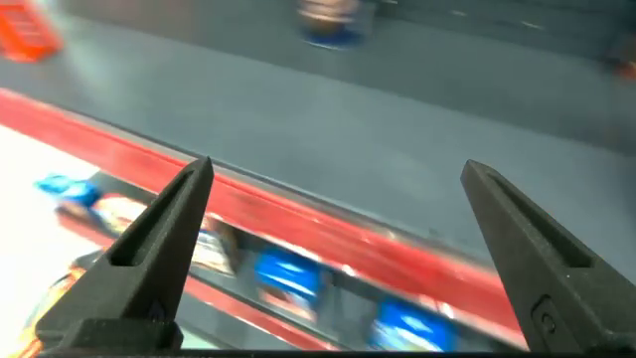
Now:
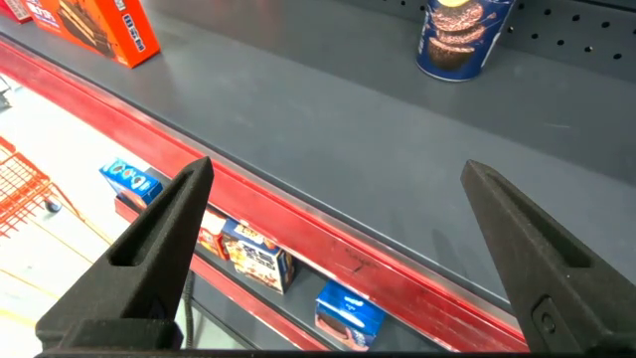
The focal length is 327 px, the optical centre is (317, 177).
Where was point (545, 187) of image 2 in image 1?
[411, 127]
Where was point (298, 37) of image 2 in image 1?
[200, 24]
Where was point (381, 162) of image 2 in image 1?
[270, 121]
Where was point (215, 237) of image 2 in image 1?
hidden
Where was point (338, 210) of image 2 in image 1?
[229, 164]
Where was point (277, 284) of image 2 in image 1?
[222, 267]
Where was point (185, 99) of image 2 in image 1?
[87, 87]
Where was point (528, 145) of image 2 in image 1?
[401, 95]
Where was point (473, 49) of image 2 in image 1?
[350, 18]
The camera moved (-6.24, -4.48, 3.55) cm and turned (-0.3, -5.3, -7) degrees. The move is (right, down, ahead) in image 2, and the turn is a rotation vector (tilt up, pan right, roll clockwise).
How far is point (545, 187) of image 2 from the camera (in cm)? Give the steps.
Match in image 1: (411, 127)
Lens distortion: small
Corrected for the turn = (411, 127) rotated by (0.3, 5.3, 7) degrees = (451, 138)
Disparity in x = 451 − 545 = -94 px
Pixels from centre = 451 − 317 = 134 px
Depth = (focal length × move right − pixels from centre × move ahead) ÷ disparity = (327 × (-6.24) − 134 × 3.55) ÷ (-94) = (-2040.48 − 475.7) ÷ (-94) = -2516.18 ÷ (-94) = 26.8 cm
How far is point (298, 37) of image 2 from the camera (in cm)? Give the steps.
Match in image 1: (200, 24)
Lens distortion: small
Corrected for the turn = (200, 24) rotated by (0.3, 5.3, 7) degrees = (252, 15)
Disparity in x = 252 − 298 = -46 px
Pixels from centre = 252 − 317 = -65 px
Depth = (focal length × move right − pixels from centre × move ahead) ÷ disparity = (327 × (-6.24) − (-65) × 3.55) ÷ (-46) = (-2040.48 − (-230.75)) ÷ (-46) = -1809.73 ÷ (-46) = 39.3 cm
